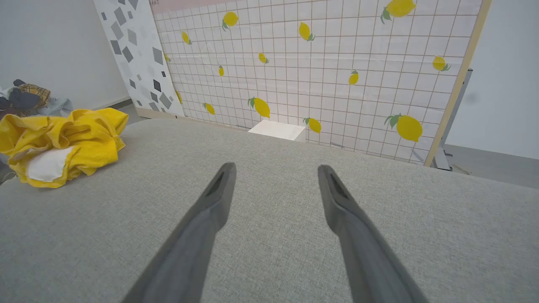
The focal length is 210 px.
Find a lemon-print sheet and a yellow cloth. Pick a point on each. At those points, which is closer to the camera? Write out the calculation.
Lemon-print sheet: pixel (341, 67), depth ≈ 69.4 cm
Yellow cloth: pixel (89, 131), depth ≈ 32.2 cm
Depths: 32.2 < 69.4
Closer to the camera: yellow cloth
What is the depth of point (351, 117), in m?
0.76
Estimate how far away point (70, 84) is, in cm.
144.9
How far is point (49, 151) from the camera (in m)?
0.30
